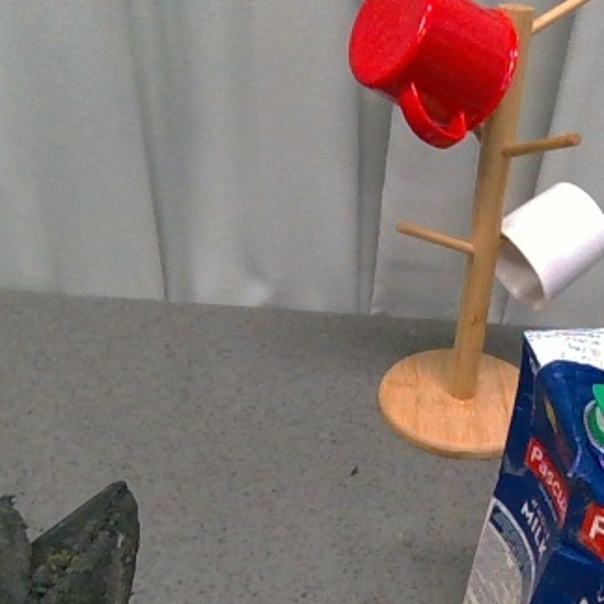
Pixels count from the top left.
Input: From the camera's view, which of right or left makes the statement 'the red mug lies to the ___ of the cup' true? Return JSON.
Output: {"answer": "left"}
Input: To move the cup toward the middle of the image, do I slide it right or left? Return JSON.
Output: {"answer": "left"}
Input: With the gripper at the image centre, which of its sides is more likely to bump the red mug, left or right? Return JSON.
Output: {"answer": "right"}
Input: Treating the picture as a map oriented with south at the top, which is further south: the cup or the red mug? Return JSON.
Output: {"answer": "the red mug"}
Input: If you slide a sheet of paper down over the printed photo from its top edge, which of the cup or the red mug gets hidden first? Return JSON.
Output: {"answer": "the red mug"}
